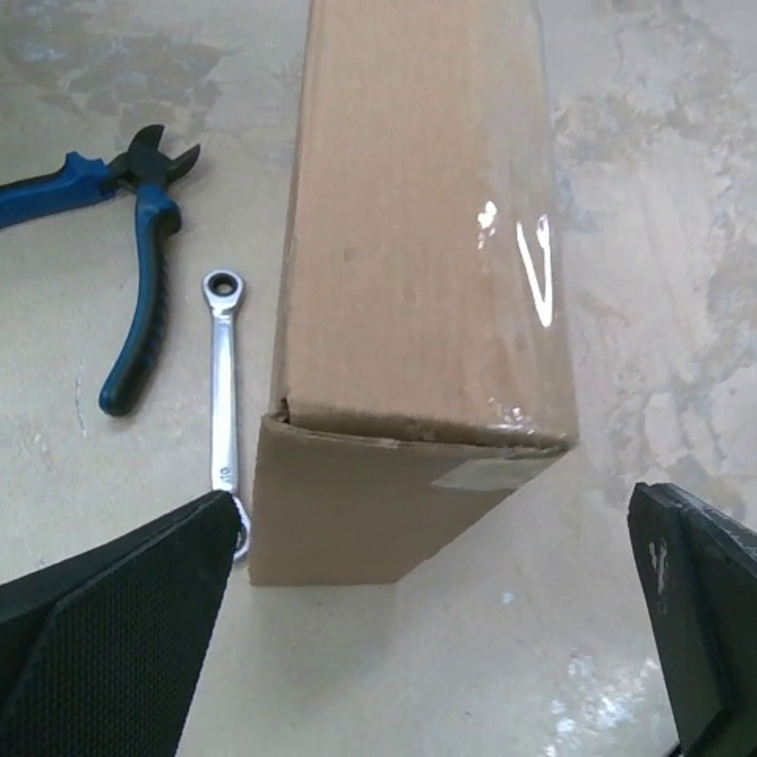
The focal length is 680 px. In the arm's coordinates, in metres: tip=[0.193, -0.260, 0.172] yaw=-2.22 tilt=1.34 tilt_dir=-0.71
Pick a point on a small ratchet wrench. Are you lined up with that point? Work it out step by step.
Small ratchet wrench: at (221, 284)
Going straight down, the gripper lands at: (444, 495)
Error right in the image ≈ -0.079 m
Error up in the image ≈ 0.149 m
Image right, in the arm's axes = (cos(yaw), sin(yaw)) = (cos(-2.22), sin(-2.22)) = (-0.605, -0.797)
Image up, in the arm's axes = (-sin(yaw), cos(yaw)) = (0.797, -0.605)
Move = error right × image right + error up × image up = -0.079 × (-0.605, -0.797) + 0.149 × (0.797, -0.605) = (0.167, -0.027) m
New position = tip + move = (0.193, -0.260) + (0.167, -0.027) = (0.360, -0.287) m
Distance to move = √(0.167² + (-0.027)²) = 0.169 m
Lined up (within 0.02 m)? 0.169 ≥ 0.02, so no
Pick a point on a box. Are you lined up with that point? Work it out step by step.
Box: at (421, 418)
Going straight down, the gripper lands at: (444, 495)
Error right in the image ≈ -0.010 m
Error up in the image ≈ 0.008 m
Image right, in the arm's axes = (cos(yaw), sin(yaw)) = (cos(-2.22), sin(-2.22)) = (-0.605, -0.797)
Image up, in the arm's axes = (-sin(yaw), cos(yaw)) = (0.797, -0.605)
Move = error right × image right + error up × image up = -0.010 × (-0.605, -0.797) + 0.008 × (0.797, -0.605) = (0.012, 0.003) m
New position = tip + move = (0.193, -0.260) + (0.012, 0.003) = (0.205, -0.257) m
Distance to move = √(0.012² + 0.003²) = 0.012 m
Lined up (within 0.02 m)? 0.012 < 0.02, so yes
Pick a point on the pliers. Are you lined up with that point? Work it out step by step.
Pliers: at (142, 169)
Going straight down, the gripper lands at: (444, 495)
Error right in the image ≈ -0.122 m
Error up in the image ≈ 0.192 m
Image right, in the arm's axes = (cos(yaw), sin(yaw)) = (cos(-2.22), sin(-2.22)) = (-0.605, -0.797)
Image up, in the arm's axes = (-sin(yaw), cos(yaw)) = (0.797, -0.605)
Move = error right × image right + error up × image up = -0.122 × (-0.605, -0.797) + 0.192 × (0.797, -0.605) = (0.227, -0.019) m
New position = tip + move = (0.193, -0.260) + (0.227, -0.019) = (0.420, -0.279) m
Distance to move = √(0.227² + (-0.019)²) = 0.228 m
Lined up (within 0.02 m)? 0.228 ≥ 0.02, so no
